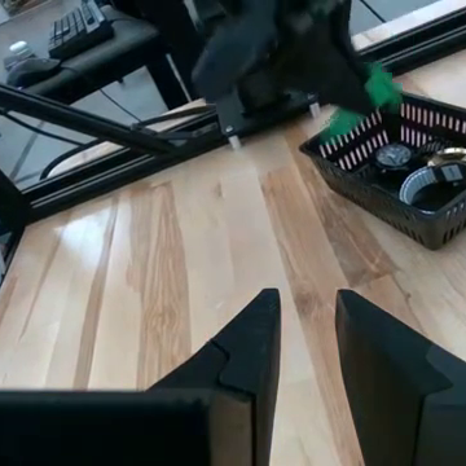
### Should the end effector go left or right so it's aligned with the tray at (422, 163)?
That's right.

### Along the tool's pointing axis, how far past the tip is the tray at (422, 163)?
About 261 mm.

